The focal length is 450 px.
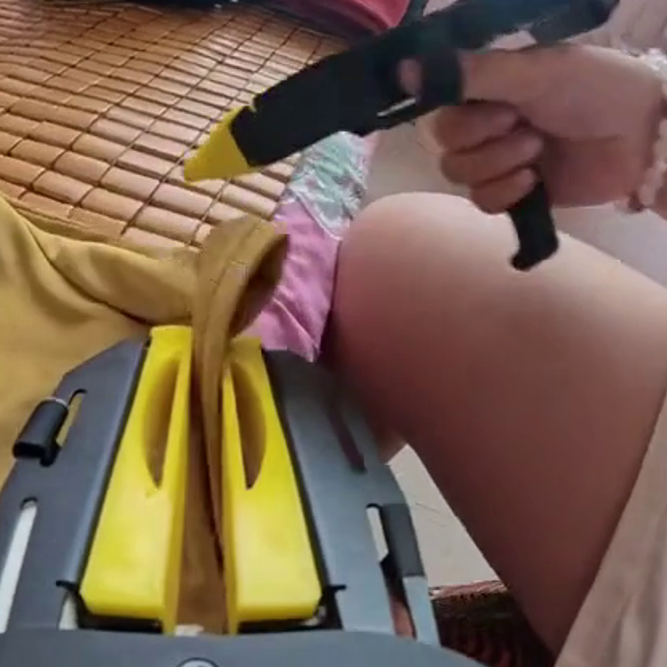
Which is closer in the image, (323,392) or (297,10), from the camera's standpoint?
(323,392)

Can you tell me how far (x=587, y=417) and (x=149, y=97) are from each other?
41.5cm

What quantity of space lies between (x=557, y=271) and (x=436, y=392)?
98 mm

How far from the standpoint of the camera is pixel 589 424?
205 mm

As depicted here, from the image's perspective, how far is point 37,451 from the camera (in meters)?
0.070

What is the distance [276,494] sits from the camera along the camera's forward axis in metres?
0.078

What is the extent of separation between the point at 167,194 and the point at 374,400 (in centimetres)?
20.4

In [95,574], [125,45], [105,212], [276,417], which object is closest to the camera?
[95,574]

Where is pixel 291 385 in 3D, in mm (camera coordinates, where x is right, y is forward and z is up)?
(-9, 102, -12)

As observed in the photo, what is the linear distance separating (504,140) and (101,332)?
21.4 centimetres

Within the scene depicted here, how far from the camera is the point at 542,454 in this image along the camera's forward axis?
21.8 cm

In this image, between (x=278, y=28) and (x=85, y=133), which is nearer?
(x=85, y=133)

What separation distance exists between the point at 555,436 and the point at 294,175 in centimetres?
27.4

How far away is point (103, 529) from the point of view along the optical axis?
63 millimetres

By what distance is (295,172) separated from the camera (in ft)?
1.206

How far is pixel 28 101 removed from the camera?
0.303m

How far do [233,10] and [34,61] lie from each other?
323 mm

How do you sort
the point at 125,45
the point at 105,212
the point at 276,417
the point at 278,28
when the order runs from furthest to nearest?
the point at 278,28
the point at 125,45
the point at 105,212
the point at 276,417

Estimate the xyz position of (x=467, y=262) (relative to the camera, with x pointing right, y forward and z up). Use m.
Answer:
(0.084, 0.277, 0.043)

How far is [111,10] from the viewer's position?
1.465ft

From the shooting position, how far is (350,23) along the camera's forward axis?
1.860ft

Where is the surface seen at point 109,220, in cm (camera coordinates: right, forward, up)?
(-14.4, 26.5, 7.6)

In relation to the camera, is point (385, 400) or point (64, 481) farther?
point (385, 400)
